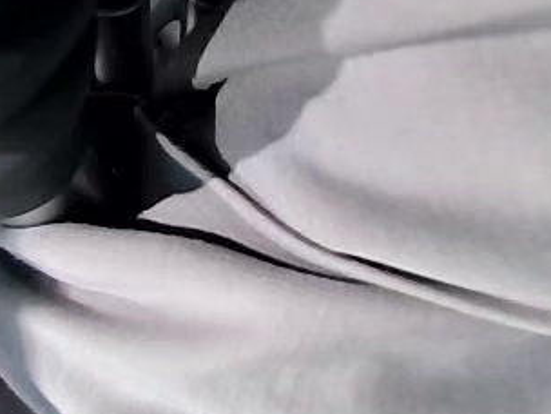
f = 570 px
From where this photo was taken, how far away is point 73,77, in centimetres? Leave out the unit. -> 8.3
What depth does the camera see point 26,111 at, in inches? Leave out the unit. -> 3.0
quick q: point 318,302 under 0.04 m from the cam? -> No
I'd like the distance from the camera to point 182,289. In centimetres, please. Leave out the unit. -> 8.1
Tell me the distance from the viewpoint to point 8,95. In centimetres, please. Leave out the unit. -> 7.1
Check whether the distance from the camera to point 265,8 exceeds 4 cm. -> Yes
